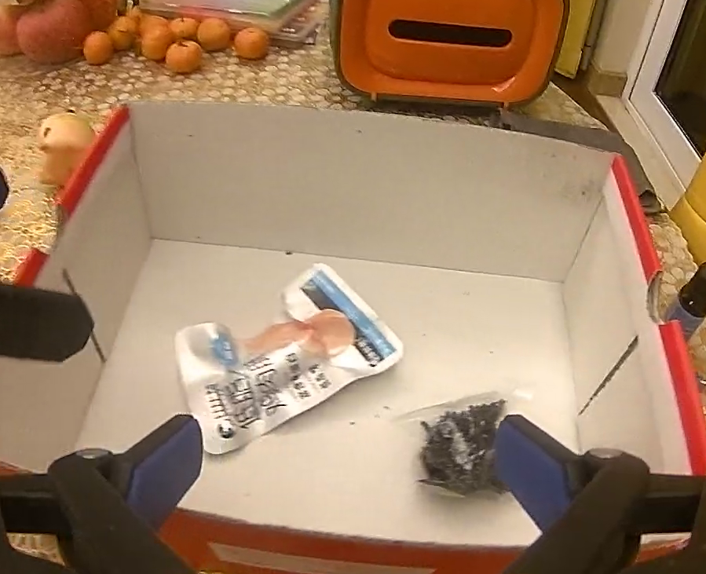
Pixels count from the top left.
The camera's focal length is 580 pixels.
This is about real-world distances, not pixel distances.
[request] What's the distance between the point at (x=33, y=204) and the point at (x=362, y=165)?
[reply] 266 millimetres
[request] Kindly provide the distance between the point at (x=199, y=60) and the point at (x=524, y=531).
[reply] 494 millimetres
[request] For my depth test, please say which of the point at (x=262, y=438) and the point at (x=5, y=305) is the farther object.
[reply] The point at (x=262, y=438)
